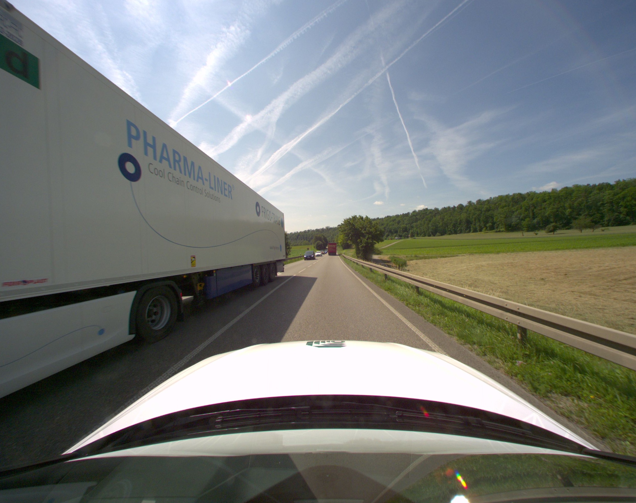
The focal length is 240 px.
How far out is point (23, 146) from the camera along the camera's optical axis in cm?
247

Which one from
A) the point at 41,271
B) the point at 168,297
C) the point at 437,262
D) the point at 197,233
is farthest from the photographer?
the point at 437,262

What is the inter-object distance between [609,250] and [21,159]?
101794 millimetres

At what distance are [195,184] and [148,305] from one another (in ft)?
9.33

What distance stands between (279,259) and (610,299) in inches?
928

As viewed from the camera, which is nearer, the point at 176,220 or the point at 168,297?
the point at 168,297

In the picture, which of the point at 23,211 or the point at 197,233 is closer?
the point at 23,211

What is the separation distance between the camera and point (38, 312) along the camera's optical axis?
8.71 ft

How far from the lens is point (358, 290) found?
9203 mm

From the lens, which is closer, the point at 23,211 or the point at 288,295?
the point at 23,211

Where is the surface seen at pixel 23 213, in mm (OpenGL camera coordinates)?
(-3042, 372, -2424)

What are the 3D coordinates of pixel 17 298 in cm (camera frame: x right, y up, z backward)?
(-304, -48, -237)

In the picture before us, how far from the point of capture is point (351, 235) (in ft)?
150

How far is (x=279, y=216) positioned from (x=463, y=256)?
73.3m

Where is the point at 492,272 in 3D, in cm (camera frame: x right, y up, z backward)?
(2478, -323, -3471)

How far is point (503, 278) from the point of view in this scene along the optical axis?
29.0 m

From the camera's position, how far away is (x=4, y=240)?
2.31 meters

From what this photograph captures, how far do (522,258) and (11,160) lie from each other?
76231 mm

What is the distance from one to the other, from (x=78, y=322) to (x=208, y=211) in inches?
143

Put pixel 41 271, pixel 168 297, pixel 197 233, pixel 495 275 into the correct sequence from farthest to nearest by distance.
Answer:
1. pixel 495 275
2. pixel 197 233
3. pixel 168 297
4. pixel 41 271

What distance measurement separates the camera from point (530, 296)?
19.0 m

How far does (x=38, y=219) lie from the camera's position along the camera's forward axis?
258 cm

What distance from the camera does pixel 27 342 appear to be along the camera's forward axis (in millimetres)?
2412
